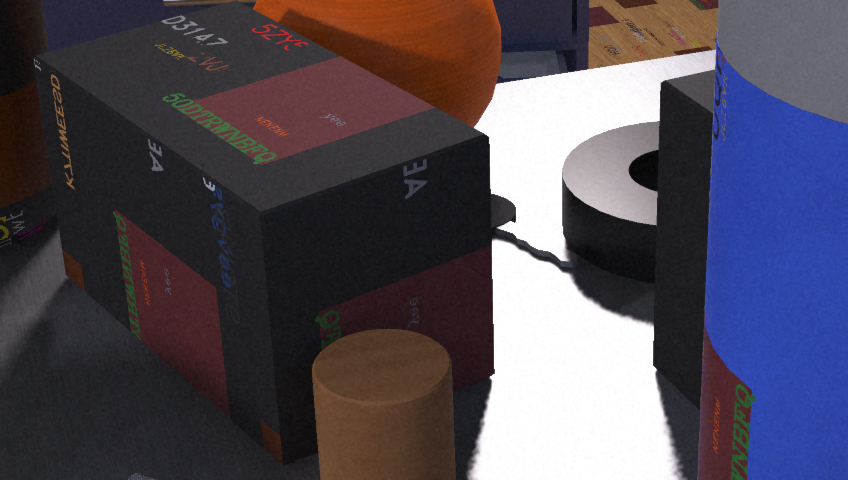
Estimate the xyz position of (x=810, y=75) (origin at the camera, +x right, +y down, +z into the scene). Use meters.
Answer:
(0.055, -0.024, 0.255)

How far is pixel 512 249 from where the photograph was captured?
0.535 m

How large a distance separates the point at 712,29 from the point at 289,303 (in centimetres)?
276.8

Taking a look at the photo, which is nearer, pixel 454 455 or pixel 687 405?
pixel 454 455

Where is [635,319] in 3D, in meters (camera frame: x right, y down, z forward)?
(0.059, 0.022, 0.496)

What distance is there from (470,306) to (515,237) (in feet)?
0.270

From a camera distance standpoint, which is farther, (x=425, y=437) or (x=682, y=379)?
(x=682, y=379)

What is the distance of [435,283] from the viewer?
1.469 ft

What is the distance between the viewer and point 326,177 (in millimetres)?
422

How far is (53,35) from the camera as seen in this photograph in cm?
178.1

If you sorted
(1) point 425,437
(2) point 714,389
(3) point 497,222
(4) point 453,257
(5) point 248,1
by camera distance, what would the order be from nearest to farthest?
(2) point 714,389, (1) point 425,437, (4) point 453,257, (3) point 497,222, (5) point 248,1

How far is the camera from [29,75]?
0.529 m

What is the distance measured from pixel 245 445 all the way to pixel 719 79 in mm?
207

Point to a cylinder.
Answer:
[384, 407]

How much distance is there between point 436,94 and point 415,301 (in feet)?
0.382

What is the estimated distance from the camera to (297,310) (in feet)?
1.392

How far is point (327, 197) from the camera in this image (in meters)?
0.417

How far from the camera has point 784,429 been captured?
284 millimetres
